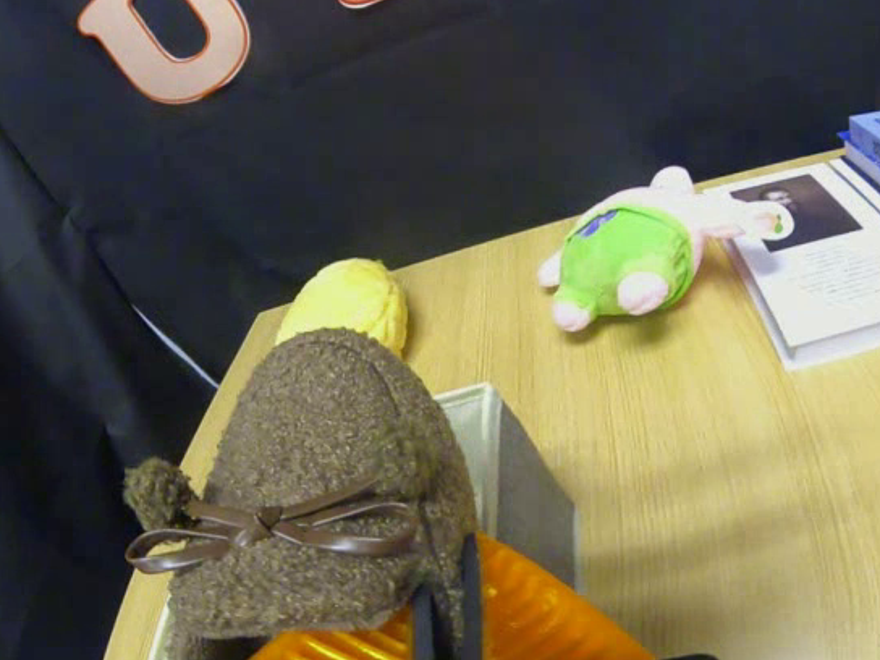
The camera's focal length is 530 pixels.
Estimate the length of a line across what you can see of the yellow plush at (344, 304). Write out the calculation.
True size ~ 13.1 cm
Endpoints: (294, 300), (407, 309)
Size in the image = sqrt((407 - 294)**2 + (309 - 300)**2) = 113 px
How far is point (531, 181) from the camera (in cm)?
73.3
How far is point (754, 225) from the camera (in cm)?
37.5
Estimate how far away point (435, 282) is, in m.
0.687
